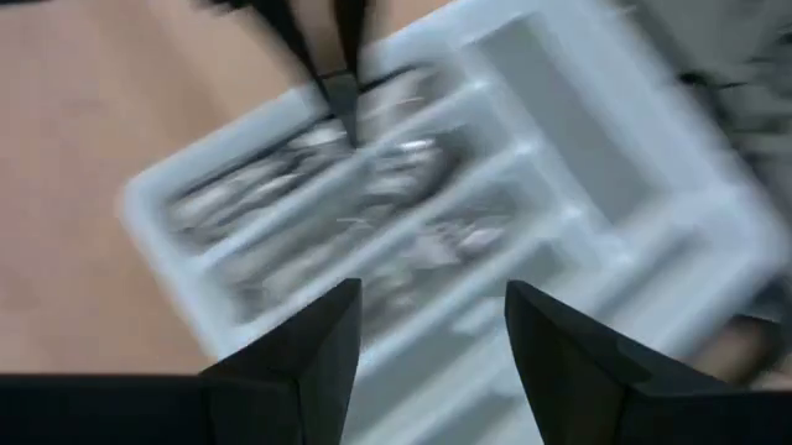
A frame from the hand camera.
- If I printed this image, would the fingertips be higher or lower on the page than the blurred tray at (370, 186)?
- Lower.
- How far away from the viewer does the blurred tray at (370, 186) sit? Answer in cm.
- About 29.3 cm.
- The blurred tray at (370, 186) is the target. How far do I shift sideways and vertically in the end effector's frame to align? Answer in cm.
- Left by 3.0 cm and down by 2.1 cm.
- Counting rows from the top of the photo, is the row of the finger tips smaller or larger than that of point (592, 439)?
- Smaller.
